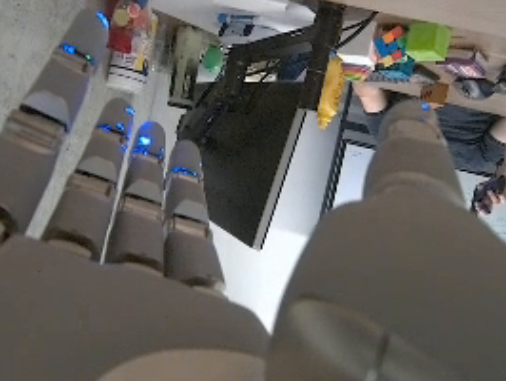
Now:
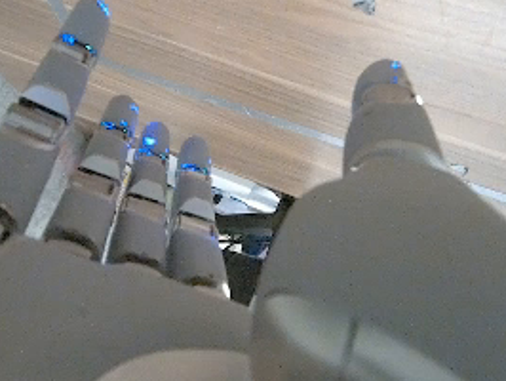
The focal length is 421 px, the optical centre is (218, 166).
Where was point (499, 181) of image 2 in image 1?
out of view
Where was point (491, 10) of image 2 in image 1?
out of view
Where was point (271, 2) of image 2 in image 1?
out of view
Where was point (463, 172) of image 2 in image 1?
out of view
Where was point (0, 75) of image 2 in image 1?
out of view
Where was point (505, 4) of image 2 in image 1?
out of view
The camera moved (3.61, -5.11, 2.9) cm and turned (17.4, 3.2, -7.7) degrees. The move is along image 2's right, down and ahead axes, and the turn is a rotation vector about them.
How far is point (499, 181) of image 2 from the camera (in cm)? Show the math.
In image 1: out of view, so can't triangulate
Depth ≈ 40.0 cm
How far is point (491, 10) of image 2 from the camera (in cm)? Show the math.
In image 1: out of view, so can't triangulate
Depth ≈ 23.3 cm
